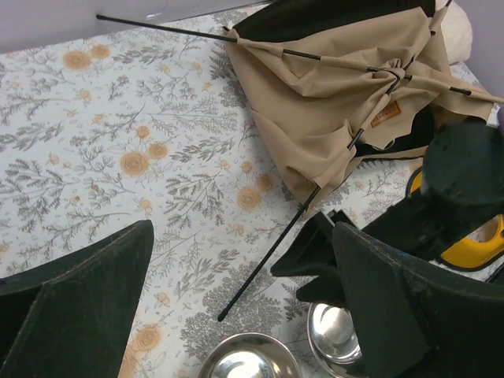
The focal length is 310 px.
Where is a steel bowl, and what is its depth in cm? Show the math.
Position in the image: (250, 354)
Edge pixels: (209, 355), (291, 355)
Size in pixels = 291 - 209 = 82 px
Actual size ≈ 10.4 cm
Depth = focal length · actual size / size in pixels = 310 · 10.4 / 82 = 39.3 cm
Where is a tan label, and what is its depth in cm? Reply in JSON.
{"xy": [392, 112], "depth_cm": 53.5}
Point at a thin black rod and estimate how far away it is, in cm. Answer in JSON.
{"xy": [247, 283], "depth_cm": 44.1}
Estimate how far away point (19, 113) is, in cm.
44.0
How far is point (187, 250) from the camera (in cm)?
43.9
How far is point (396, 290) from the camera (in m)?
0.090
